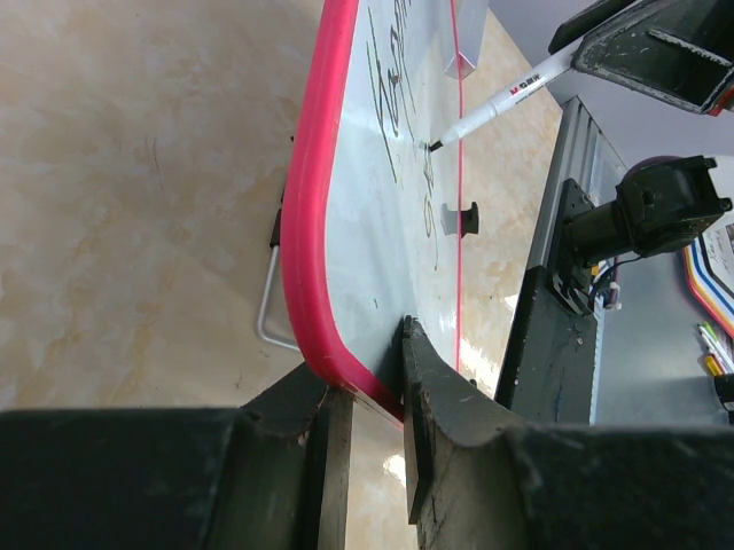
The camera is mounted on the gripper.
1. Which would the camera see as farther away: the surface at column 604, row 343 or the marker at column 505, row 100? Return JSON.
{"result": "surface at column 604, row 343"}
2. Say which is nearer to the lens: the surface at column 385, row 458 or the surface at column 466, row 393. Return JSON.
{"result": "surface at column 466, row 393"}
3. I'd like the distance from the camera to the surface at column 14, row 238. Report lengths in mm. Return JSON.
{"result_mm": 186}
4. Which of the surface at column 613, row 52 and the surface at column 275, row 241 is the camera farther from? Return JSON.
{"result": "surface at column 275, row 241"}
